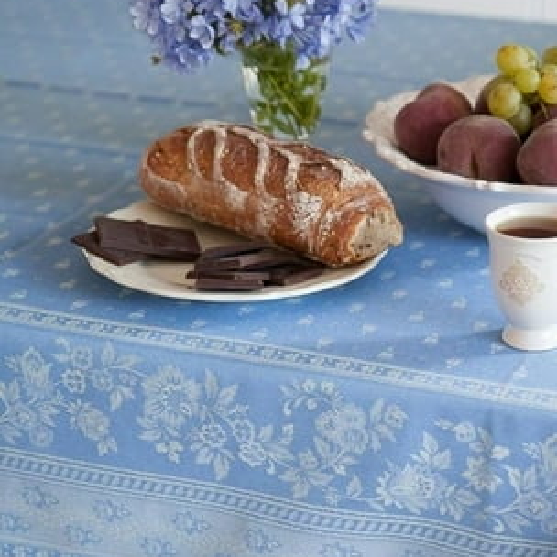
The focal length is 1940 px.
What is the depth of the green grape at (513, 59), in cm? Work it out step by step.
Endpoints: (495, 59), (535, 59)
Physical span ~ 3.2 cm
Span in pixels = 535 - 495 = 40 px
Distance = focal length * physical span / span in pixels = 1940 * 3.2 / 40 = 155.2 cm
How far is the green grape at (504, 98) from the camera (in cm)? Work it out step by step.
Endpoints: (505, 80), (505, 119)
Physical span ~ 3.0 cm
Span in pixels = 119 - 80 = 39 px
Distance = focal length * physical span / span in pixels = 1940 * 3.0 / 39 = 149.2 cm
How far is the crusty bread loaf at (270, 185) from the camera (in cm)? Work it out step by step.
Endpoints: (145, 150), (402, 238)
Physical span ~ 20.8 cm
Span in pixels = sqrt((402 - 145)**2 + (238 - 150)**2) = 272 px
Distance = focal length * physical span / span in pixels = 1940 * 20.8 / 272 = 148.4 cm
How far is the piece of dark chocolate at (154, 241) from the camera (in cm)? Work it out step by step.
Endpoints: (95, 229), (200, 248)
Physical span ~ 8.3 cm
Span in pixels = sqrt((200 - 95)**2 + (248 - 229)**2) = 107 px
Distance = focal length * physical span / span in pixels = 1940 * 8.3 / 107 = 150.5 cm
